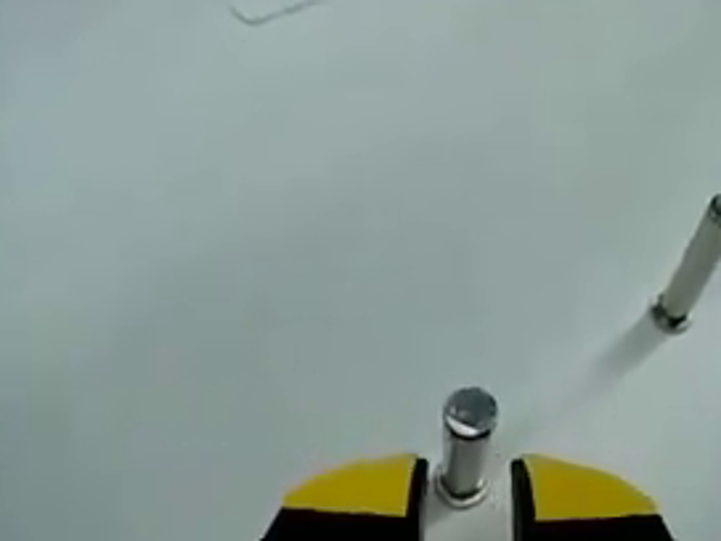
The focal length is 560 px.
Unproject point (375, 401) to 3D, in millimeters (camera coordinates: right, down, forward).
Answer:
(4, 43, 182)

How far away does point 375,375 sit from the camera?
188 millimetres

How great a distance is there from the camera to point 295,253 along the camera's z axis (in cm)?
22.4

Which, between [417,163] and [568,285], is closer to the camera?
[568,285]

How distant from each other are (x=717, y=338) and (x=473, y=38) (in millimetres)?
228

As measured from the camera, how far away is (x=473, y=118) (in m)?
0.265

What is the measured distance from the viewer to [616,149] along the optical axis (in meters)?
0.241

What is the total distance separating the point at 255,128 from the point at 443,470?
194 mm

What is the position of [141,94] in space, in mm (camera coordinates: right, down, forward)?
(-138, -102, 314)

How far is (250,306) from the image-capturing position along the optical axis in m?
0.211

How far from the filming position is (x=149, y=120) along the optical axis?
0.970 ft

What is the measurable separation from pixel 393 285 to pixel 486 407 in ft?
0.322

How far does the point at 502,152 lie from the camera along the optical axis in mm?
247

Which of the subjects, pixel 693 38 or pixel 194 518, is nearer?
pixel 194 518

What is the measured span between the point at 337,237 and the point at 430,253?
0.126 ft

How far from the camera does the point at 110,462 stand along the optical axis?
177 mm

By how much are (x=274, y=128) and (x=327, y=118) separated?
2.8cm

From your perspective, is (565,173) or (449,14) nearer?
(565,173)

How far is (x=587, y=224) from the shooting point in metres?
0.215

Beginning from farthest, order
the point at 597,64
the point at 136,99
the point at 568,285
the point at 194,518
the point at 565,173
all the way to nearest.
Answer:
1. the point at 136,99
2. the point at 597,64
3. the point at 565,173
4. the point at 568,285
5. the point at 194,518

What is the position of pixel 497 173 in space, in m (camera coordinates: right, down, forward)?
(0.060, -0.043, 0.240)

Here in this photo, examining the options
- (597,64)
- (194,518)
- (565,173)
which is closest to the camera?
(194,518)

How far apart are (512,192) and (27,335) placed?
0.222 metres
